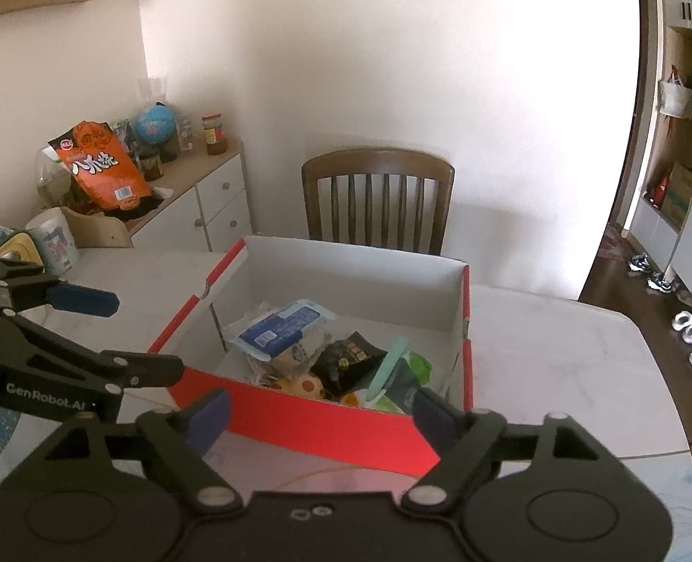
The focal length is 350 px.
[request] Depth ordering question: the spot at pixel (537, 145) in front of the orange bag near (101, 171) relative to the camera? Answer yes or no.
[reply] No.
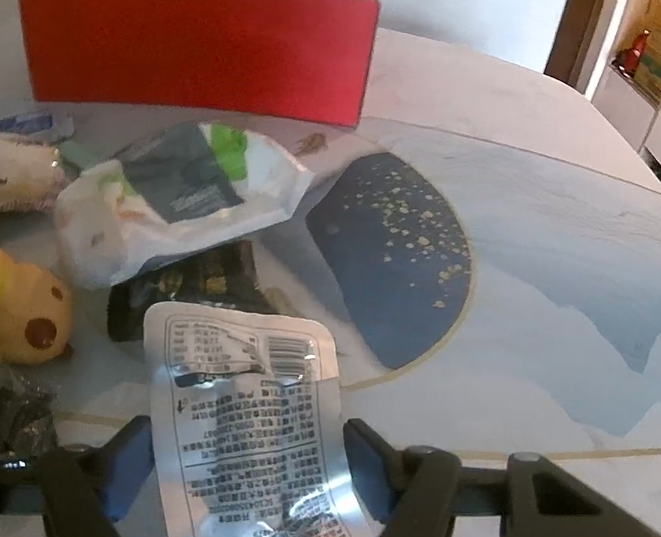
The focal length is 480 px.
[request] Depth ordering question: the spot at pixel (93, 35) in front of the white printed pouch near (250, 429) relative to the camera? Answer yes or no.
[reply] No.
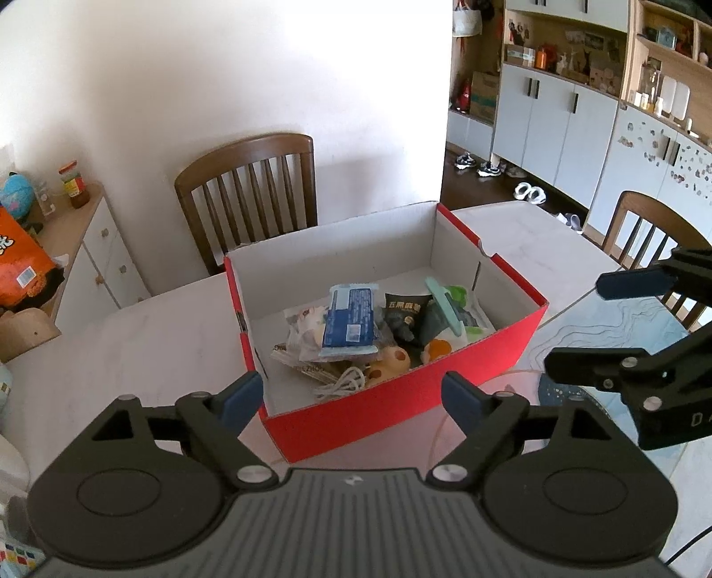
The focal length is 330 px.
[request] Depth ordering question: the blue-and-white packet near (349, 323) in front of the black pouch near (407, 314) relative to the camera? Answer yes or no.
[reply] Yes.
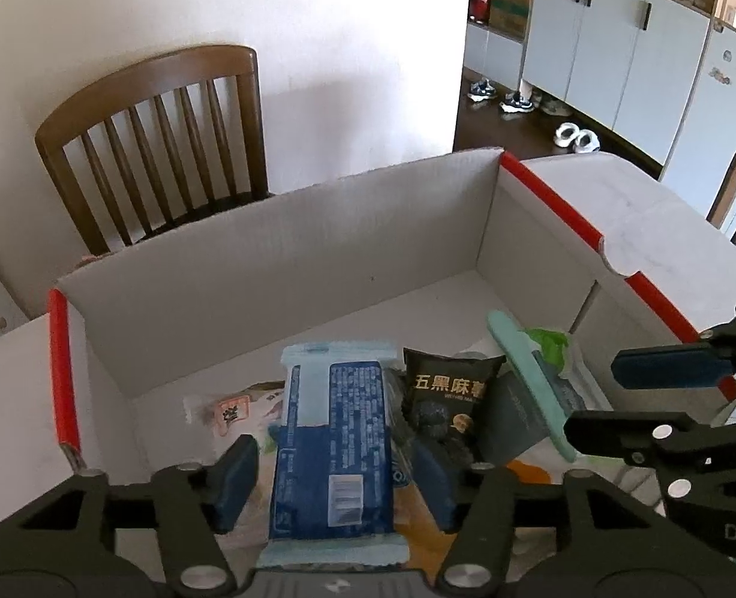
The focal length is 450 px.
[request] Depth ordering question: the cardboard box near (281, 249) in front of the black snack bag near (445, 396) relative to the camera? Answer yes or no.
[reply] No.
